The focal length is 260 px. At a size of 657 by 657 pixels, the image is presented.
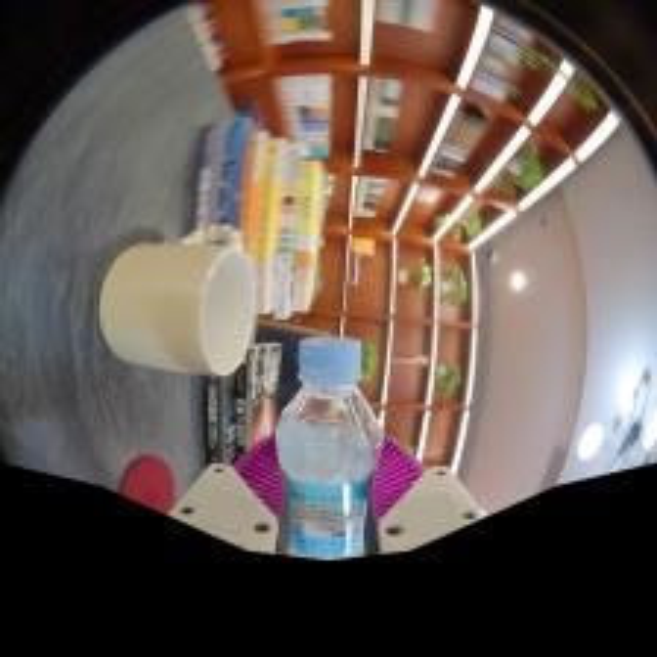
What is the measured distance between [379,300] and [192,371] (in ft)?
7.851

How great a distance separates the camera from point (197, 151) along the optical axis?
17.8 cm

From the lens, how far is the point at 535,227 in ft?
5.082

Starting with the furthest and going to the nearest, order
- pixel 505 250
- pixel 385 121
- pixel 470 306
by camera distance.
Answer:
pixel 470 306, pixel 505 250, pixel 385 121

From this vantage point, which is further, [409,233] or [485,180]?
[409,233]

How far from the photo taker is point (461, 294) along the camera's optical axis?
217.8cm

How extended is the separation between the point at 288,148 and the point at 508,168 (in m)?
1.637

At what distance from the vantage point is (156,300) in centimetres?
10.9

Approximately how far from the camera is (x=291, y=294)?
0.320m

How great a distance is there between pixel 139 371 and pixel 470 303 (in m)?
2.738

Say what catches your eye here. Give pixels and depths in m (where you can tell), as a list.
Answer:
- clear plastic water bottle [327, 450]
- cream mug [177, 300]: 0.108 m

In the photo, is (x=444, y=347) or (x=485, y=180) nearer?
(x=485, y=180)

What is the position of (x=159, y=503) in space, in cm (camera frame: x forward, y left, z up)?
(15.3, 16.2, -16.7)

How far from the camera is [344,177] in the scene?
180.4cm

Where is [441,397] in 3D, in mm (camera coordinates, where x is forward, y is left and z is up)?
(2327, -1112, -703)

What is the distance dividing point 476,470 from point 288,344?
239.2cm

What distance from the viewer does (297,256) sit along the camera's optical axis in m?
0.301

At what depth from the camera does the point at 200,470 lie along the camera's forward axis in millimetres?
254
